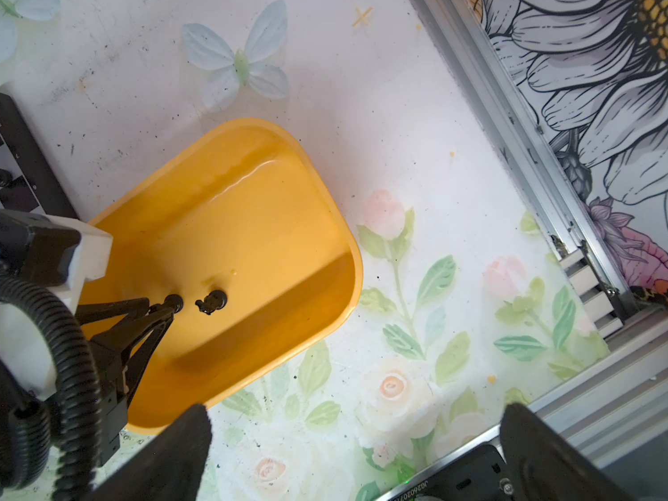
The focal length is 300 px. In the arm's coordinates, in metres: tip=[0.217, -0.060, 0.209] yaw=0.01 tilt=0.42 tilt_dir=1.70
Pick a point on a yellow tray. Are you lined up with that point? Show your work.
Yellow tray: at (232, 221)
Where the gripper would land: (363, 291)
Error right in the image: about -0.129 m
Error up in the image: about 0.065 m
Image right, in the arm's axes = (cos(yaw), sin(yaw)) = (cos(0.01), sin(0.01)) = (1.000, 0.010)
Image up, in the arm's axes = (-sin(yaw), cos(yaw)) = (-0.010, 1.000)
Move = error right * image right + error up * image up = -0.129 * (1.000, 0.010) + 0.065 * (-0.010, 1.000) = (-0.130, 0.064) m
Goal = tip + move = (0.217, -0.060) + (-0.130, 0.064) = (0.087, 0.004) m
Distance to move = sqrt((-0.130)^2 + 0.064^2) = 0.145 m
Lined up (within 0.02 m)? 0.145 >= 0.02, so no
